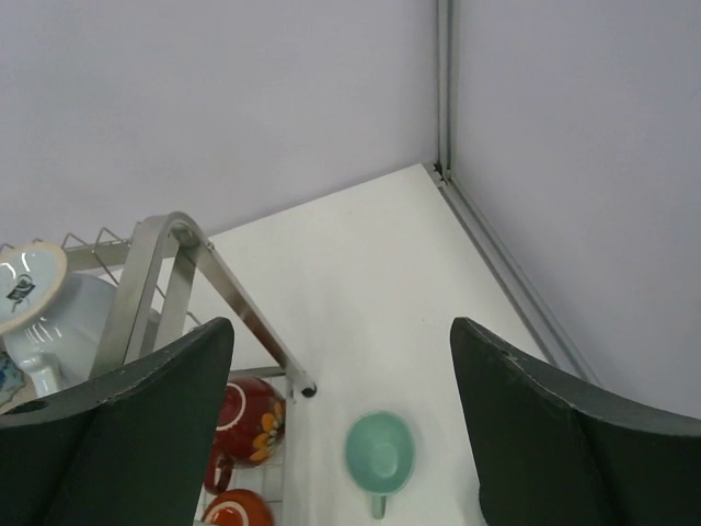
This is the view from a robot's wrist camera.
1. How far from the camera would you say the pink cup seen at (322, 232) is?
not found
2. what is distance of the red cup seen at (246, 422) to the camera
roughly 0.497 m
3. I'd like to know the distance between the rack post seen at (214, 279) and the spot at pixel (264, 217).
roughly 0.495 m
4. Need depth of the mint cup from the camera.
roughly 0.549 m
